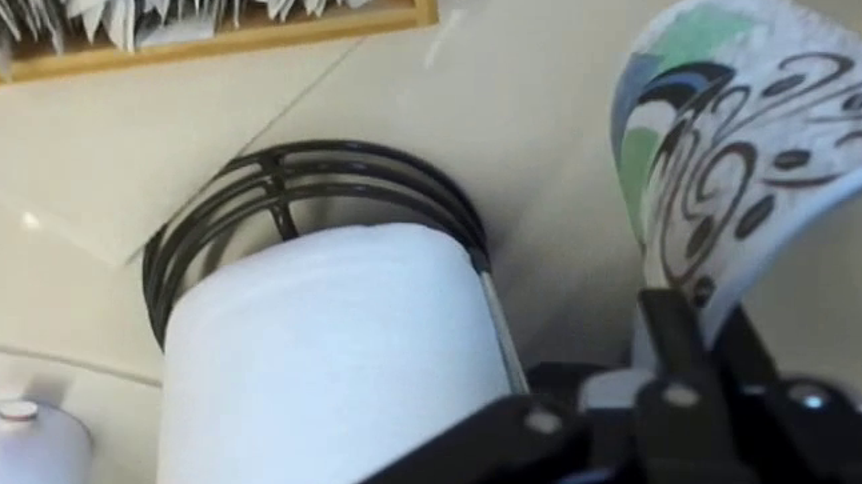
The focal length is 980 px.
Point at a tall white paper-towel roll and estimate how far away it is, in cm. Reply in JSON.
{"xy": [334, 356], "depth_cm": 36.2}
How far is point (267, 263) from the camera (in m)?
0.401
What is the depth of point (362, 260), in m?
0.397
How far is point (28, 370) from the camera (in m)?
0.484
